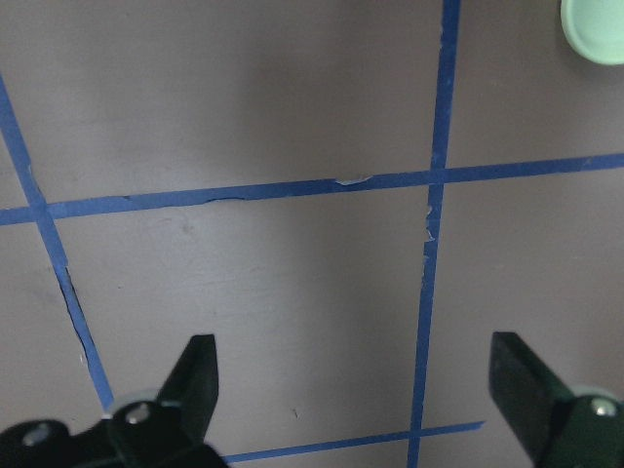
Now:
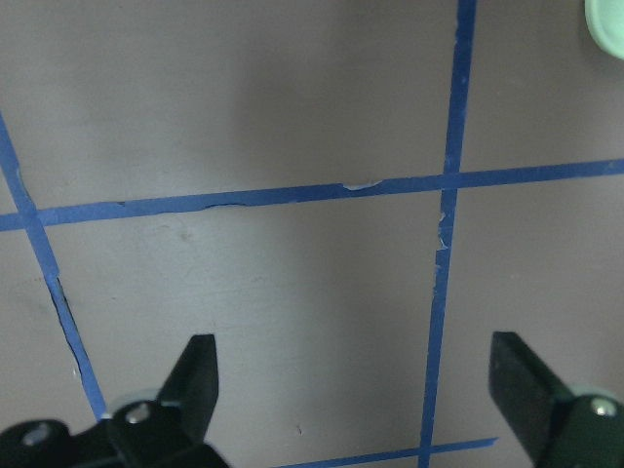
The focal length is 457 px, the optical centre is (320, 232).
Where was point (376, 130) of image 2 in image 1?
[367, 128]
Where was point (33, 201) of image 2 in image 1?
[43, 195]
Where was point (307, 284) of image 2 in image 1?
[302, 274]
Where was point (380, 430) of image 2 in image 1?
[372, 414]
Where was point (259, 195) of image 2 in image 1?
[257, 190]
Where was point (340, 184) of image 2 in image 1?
[333, 180]
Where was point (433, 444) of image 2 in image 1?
[423, 427]
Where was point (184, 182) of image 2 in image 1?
[186, 178]
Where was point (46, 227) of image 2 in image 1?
[55, 220]
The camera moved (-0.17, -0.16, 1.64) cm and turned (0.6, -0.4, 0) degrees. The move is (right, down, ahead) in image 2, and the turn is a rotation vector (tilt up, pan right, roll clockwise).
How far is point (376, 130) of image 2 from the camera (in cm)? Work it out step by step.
Same point in image 1: (367, 128)
Lens distortion: small
Corrected for the turn = (367, 128) rotated by (-0.6, 0.4, 0) degrees = (370, 133)
Disparity in x = 370 - 376 = -6 px, too small to triangulate
Depth by eye ~ 25.1 cm
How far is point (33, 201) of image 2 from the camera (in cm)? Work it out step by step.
Same point in image 1: (43, 195)
Lens distortion: small
Corrected for the turn = (43, 195) rotated by (-0.6, 0.4, 0) degrees = (48, 200)
Disparity in x = 48 - 33 = 15 px
Pixels from centre = 48 - 320 = -272 px
Depth = (focal length * move right - pixels from centre * move ahead) / disparity = (457 * (-0.17) - (-272) * 1.64) / 15 = (-77.69 - (-446.08)) / 15 = 368.39 / 15 = 24.6 cm
